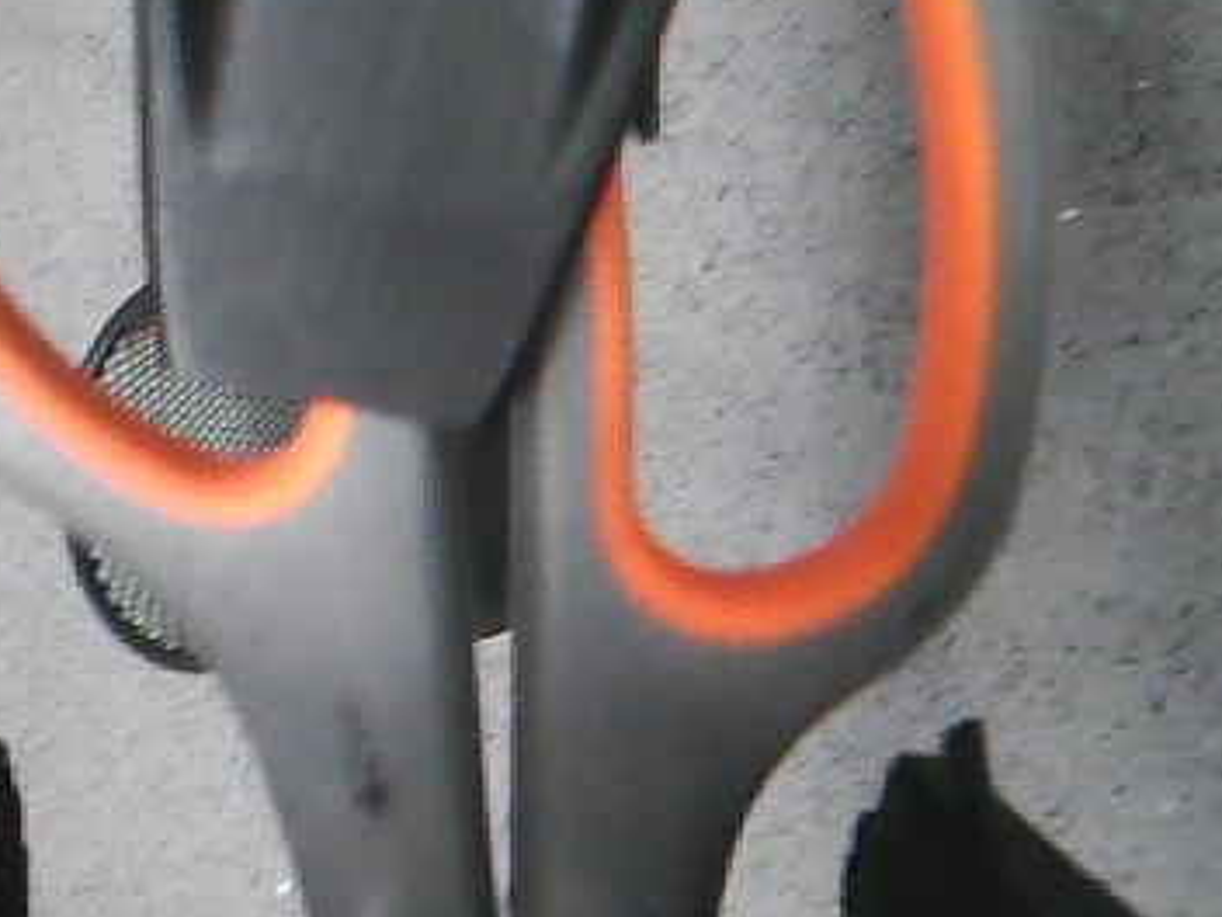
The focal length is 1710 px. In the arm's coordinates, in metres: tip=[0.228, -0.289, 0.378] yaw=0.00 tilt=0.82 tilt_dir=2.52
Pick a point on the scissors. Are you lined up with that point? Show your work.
Scissors: pixel (671, 675)
Where the gripper would land, going straight down: (441, 869)
Offset right in the picture ≈ 0.022 m
Offset up in the picture ≈ 0.015 m
Picture right, in the arm's axes = (cos(yaw), sin(yaw)) = (cos(0.00), sin(0.00)) = (1.000, 0.000)
Picture up, in the arm's axes = (-sin(yaw), cos(yaw)) = (0.000, 1.000)
Move = offset right × picture right + offset up × picture up = 0.022 × (1.000, 0.000) + 0.015 × (0.000, 1.000) = (0.022, 0.015) m
Target = tip + move = (0.228, -0.289) + (0.022, 0.015) = (0.250, -0.274) m
Length of the move = √(0.022² + 0.015²) = 0.027 m
Lined up (within 0.02 m)? 0.027 ≥ 0.02, so no
